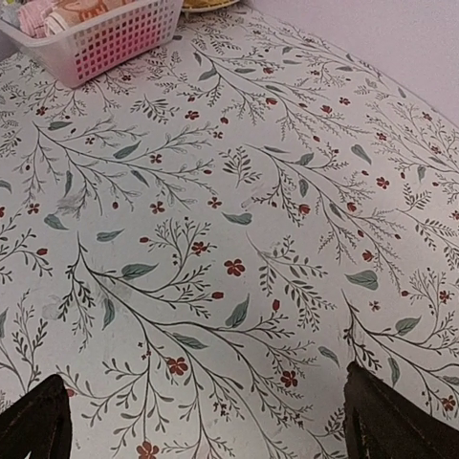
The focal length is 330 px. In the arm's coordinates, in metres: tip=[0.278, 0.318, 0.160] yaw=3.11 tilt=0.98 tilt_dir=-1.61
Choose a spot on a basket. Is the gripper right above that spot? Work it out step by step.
Basket: pixel (88, 50)
Spot straight below the gripper: (205, 399)
Gap right in the picture ≈ -0.141 m
Gap up in the picture ≈ 0.375 m
Picture right, in the arm's axes = (cos(yaw), sin(yaw)) = (cos(3.11), sin(3.11)) = (-1.000, 0.032)
Picture up, in the arm's axes = (-sin(yaw), cos(yaw)) = (-0.032, -1.000)
Move = gap right × picture right + gap up × picture up = -0.141 × (-1.000, 0.032) + 0.375 × (-0.032, -1.000) = (0.129, -0.380) m
Target = tip + move = (0.278, 0.318) + (0.129, -0.380) = (0.407, -0.062) m
Length of the move = √(0.129² + (-0.380)²) = 0.401 m
Lined up (within 0.02 m)? 0.401 ≥ 0.02, so no
